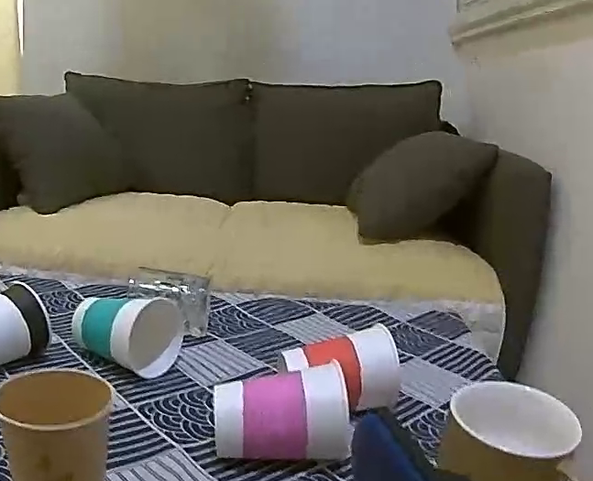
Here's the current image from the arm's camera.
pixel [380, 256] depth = 107.3 cm.
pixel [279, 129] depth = 153.4 cm.
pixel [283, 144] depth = 153.3 cm.
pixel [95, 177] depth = 132.7 cm.
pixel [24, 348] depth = 47.5 cm.
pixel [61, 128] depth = 126.9 cm.
